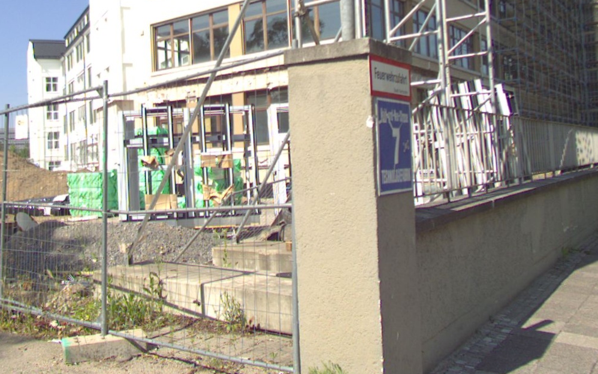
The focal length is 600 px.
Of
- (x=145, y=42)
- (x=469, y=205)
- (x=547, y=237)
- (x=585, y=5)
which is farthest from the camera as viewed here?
(x=585, y=5)

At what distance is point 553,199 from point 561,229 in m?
0.55

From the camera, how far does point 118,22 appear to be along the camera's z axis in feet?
138

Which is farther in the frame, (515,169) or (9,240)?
(9,240)

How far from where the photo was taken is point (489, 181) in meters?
5.73

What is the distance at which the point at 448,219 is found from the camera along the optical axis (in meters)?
4.11

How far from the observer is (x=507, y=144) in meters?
6.49

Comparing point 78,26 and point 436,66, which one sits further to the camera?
point 78,26

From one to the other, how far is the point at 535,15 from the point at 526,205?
50473 millimetres

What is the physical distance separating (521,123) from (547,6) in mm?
56808

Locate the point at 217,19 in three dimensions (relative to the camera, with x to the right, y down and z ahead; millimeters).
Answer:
(-4231, -8394, 30134)

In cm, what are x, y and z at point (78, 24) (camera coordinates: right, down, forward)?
(-2719, -1949, 6940)

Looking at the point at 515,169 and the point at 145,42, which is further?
the point at 145,42

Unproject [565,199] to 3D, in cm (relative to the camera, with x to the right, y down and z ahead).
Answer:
(319, 12, 822)

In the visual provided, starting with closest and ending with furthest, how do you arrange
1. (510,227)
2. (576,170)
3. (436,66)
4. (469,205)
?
(469,205), (510,227), (576,170), (436,66)

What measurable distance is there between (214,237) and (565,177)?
587 cm

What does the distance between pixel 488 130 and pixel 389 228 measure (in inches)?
120

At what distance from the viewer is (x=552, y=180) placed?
744cm

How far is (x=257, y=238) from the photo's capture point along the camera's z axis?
11497 millimetres

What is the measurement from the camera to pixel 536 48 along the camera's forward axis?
186 ft

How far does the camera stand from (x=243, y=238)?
1158cm

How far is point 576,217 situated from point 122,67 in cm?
3852

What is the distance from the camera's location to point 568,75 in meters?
60.5
